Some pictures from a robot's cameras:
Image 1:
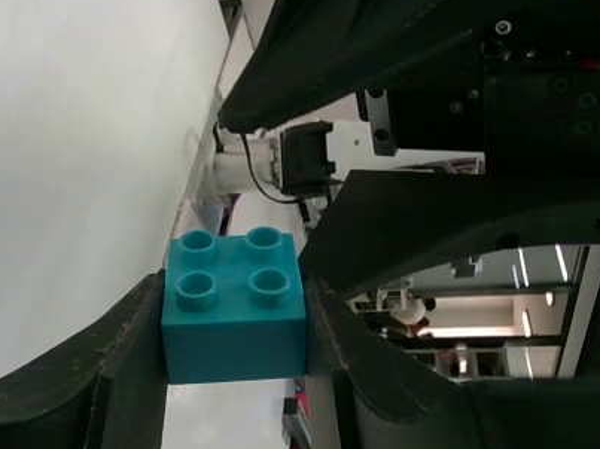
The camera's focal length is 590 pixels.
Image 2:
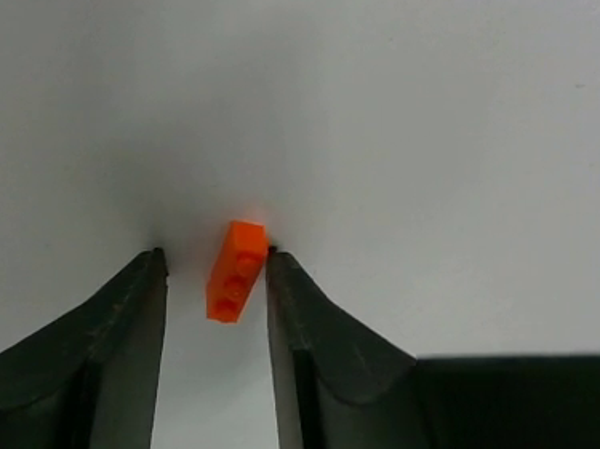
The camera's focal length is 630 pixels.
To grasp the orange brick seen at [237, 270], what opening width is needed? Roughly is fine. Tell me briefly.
Something like 11 millimeters.
